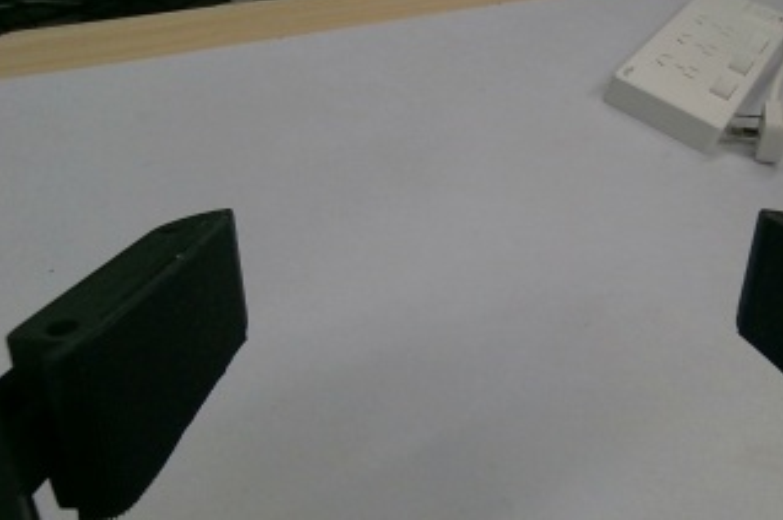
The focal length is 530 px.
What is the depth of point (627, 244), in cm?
31.7
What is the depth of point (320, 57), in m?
0.399
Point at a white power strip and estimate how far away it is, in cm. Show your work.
Pixel: (683, 84)
Edges: (658, 32), (747, 94)
Span in pixels = √((747 - 658)² + (94 - 32)²) = 108 px
True span ≈ 8.8 cm
Depth = focal length × true span / span in pixels = 530 × 8.8 / 108 = 43.2 cm
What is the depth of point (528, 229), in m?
0.315
